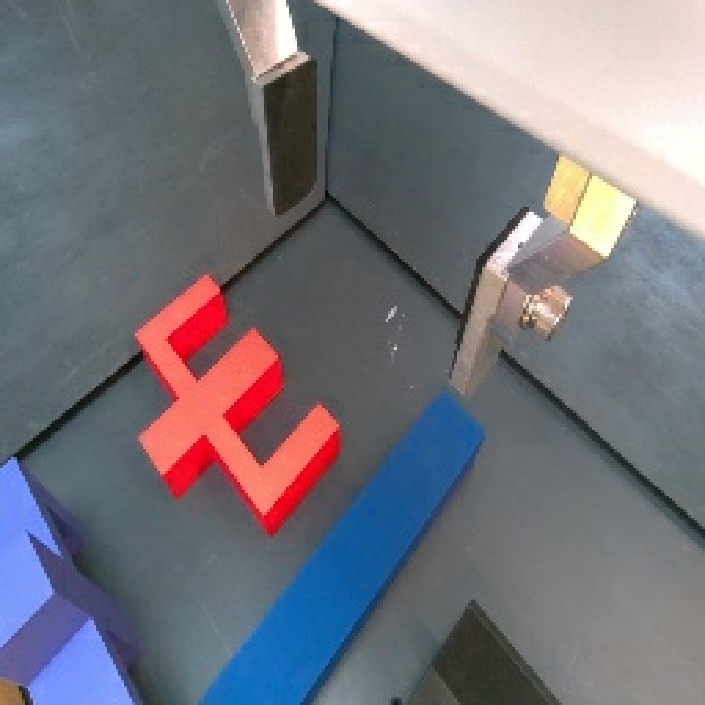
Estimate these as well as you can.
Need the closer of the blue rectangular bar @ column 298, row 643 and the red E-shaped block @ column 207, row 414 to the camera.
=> the blue rectangular bar
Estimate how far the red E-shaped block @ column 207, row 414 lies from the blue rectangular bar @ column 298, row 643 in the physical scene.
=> ~5.1 in
